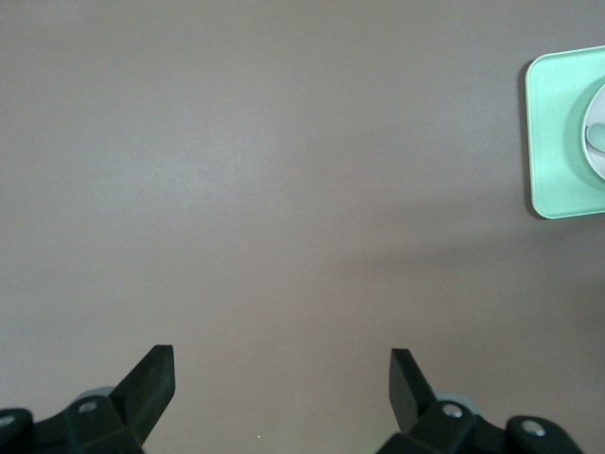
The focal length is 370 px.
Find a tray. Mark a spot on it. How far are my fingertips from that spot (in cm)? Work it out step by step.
Where the fingertips would meet: at (282, 369), depth: about 16.4 cm
Tray: at (563, 80), depth: about 59.4 cm
Ahead = object depth - fingertip depth = 59.4 - 16.4 = 43.0 cm
Right of the fingertips: about 43.3 cm
Down from the fingertips: about -30.8 cm
Straight-line distance = sqrt(ahead^2 + right^2 + down^2) = sqrt(43.0^2 + 43.3^2 + (-30.8)^2) = 68.4 cm
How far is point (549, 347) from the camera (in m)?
0.650
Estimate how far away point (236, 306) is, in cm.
65.4
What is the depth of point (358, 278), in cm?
64.2
